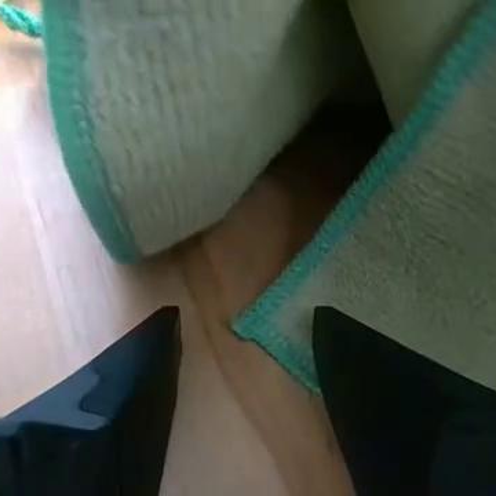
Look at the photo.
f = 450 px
For the TCP to reach the towel at (471, 252), what translation is needed in the TCP frame, in centimeters? No need to be exact. Answer: Right: 4 centimetres / up: 2 centimetres / back: 1 centimetre.
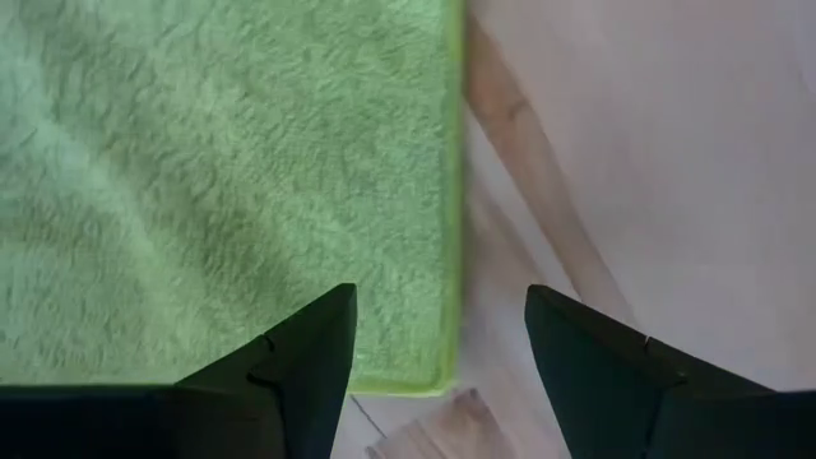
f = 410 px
For the TCP to reach the lime green towel at (231, 142), what translation is needed in the TCP frame, in centimeters? No need to be exact. Answer: Left: 6 centimetres / up: 4 centimetres / forward: 3 centimetres.
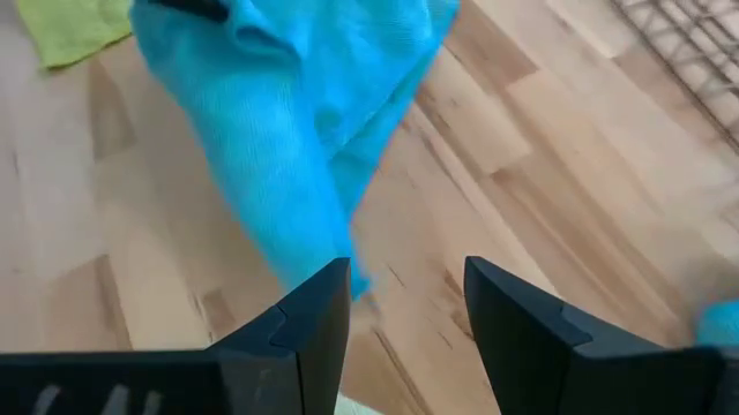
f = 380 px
For the TCP to reach the cloth at (75, 27), what translation is needed in the TCP frame, in centimeters? No need to be exact. Answer: Left: 26 centimetres / up: 9 centimetres / forward: 24 centimetres.
